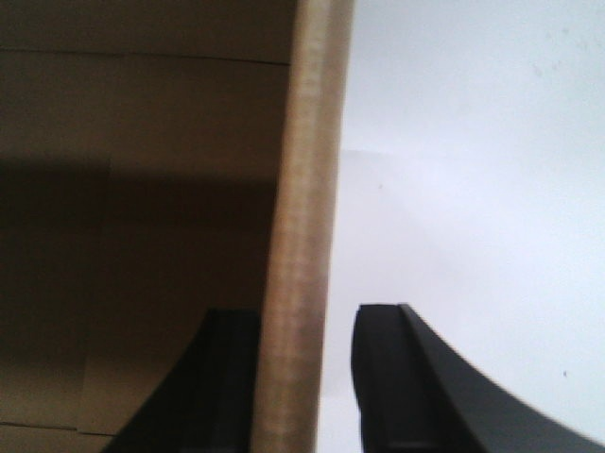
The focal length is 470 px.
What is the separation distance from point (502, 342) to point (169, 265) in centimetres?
25.6

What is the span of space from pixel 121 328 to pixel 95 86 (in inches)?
6.70

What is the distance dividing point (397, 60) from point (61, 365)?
353mm

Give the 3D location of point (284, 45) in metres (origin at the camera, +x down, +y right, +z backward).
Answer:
(-0.113, -0.012, -0.320)

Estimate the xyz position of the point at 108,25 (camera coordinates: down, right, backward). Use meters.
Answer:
(-0.130, -0.135, -0.330)

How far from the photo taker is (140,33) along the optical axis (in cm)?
33.1

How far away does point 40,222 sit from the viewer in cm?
32.4

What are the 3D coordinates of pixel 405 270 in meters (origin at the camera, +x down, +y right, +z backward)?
(0.048, 0.083, -0.378)

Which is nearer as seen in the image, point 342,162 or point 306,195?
point 306,195

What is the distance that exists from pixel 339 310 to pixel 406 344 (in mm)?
215

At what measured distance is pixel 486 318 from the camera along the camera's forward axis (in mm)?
367

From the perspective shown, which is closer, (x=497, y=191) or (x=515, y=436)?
(x=515, y=436)

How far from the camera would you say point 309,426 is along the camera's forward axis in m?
0.08

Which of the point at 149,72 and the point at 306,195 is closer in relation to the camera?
the point at 306,195

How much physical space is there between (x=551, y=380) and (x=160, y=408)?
363 mm

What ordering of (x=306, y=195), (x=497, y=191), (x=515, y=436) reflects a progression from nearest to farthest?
(x=515, y=436)
(x=306, y=195)
(x=497, y=191)

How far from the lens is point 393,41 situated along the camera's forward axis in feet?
1.38

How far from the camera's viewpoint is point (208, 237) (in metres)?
0.32

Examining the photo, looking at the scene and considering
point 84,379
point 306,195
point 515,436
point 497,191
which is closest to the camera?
point 515,436

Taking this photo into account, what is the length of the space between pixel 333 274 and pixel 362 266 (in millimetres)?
30

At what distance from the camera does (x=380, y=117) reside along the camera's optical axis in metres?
0.41

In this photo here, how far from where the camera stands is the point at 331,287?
1.024ft

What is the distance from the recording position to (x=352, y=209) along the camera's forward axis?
389mm
